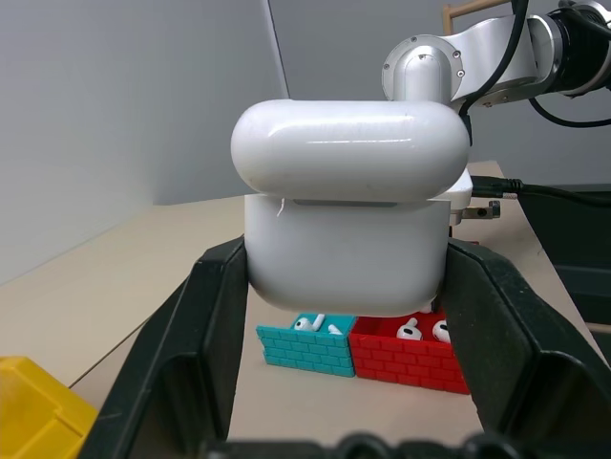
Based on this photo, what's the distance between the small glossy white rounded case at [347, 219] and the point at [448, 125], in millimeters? Around 29 millimeters.
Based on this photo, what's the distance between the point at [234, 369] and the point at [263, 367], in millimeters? Around 209 millimeters.
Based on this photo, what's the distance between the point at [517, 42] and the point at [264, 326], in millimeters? Around 265 millimeters.
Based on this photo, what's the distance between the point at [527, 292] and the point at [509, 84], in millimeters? Around 261 millimeters.
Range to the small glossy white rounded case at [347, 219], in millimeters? 86 millimeters, roughly.
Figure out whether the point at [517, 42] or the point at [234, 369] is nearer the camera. Closer: the point at [234, 369]
